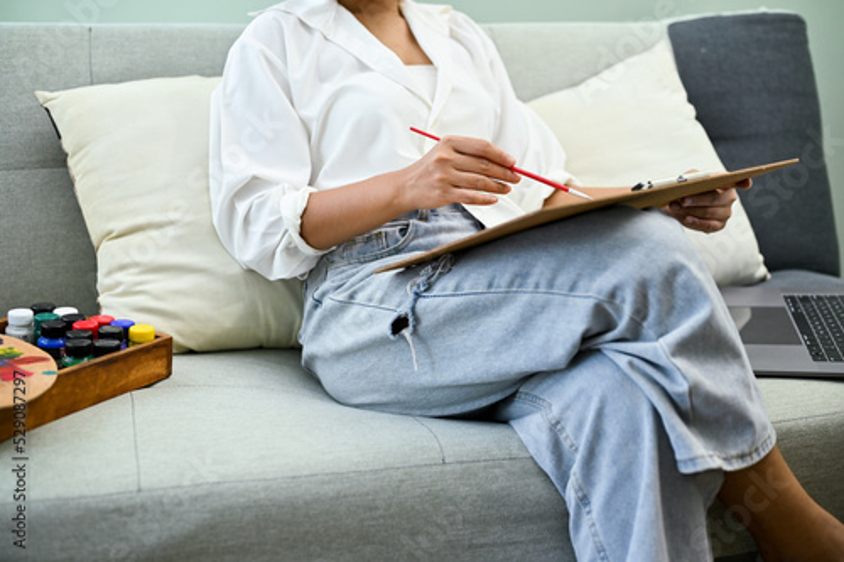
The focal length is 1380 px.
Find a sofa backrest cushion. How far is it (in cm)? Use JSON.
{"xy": [763, 127], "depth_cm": 227.4}
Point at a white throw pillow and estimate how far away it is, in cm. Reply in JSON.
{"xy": [164, 218], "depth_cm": 186.4}
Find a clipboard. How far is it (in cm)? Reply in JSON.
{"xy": [598, 203], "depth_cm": 147.6}
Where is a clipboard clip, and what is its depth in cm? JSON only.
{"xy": [669, 181], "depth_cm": 162.7}
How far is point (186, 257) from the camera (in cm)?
185.5
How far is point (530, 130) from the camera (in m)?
2.00
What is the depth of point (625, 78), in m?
2.19
